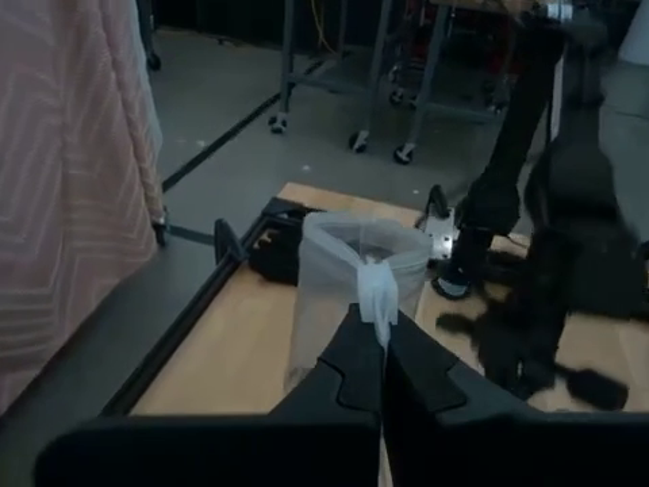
what depth is pixel x=640, y=115 at
Measure in m. Format: JSON
Answer:
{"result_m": 4.14}
How far does the camera sit from pixel x=195, y=72? Measure in m. Format: JSON
Answer:
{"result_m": 4.06}
Please report the distance between the lens and pixel x=4, y=378. Measure in m. Format: JSON
Answer:
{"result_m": 1.11}
Is pixel x=191, y=326 farther from the camera than pixel x=279, y=122? Format: JSON
Answer:
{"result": false}
Between pixel x=410, y=80 and pixel x=191, y=326, how far is it? Measure in m. Format: JSON
Answer:
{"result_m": 3.56}
distance from camera to pixel x=185, y=73? Measure in m. Format: JSON
Answer:
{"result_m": 4.04}
Report the depth value at pixel x=410, y=80. Measure in m. Format: JSON
Answer:
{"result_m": 3.70}
